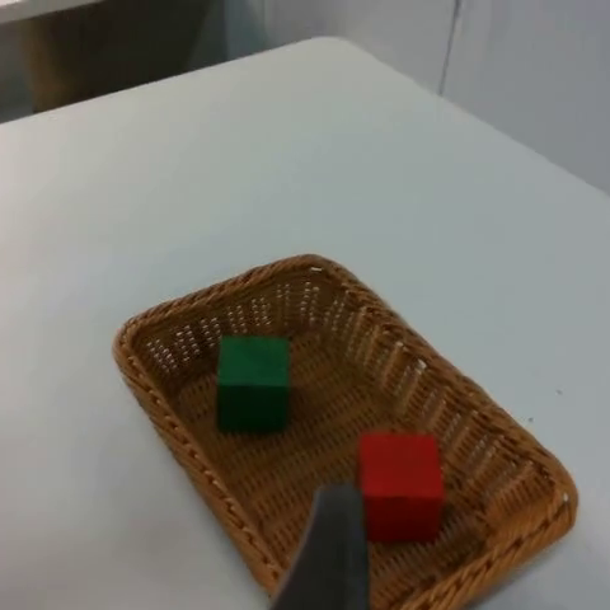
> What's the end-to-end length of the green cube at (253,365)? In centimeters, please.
6.9 cm, roughly.
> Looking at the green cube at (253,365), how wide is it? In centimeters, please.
Just about 4.8 cm.
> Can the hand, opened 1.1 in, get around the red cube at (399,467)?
No.
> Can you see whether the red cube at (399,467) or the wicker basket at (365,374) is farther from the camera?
That's the wicker basket.
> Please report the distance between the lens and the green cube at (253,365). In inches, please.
Approximately 21.1 in.
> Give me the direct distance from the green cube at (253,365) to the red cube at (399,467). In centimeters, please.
approx 12.5 cm
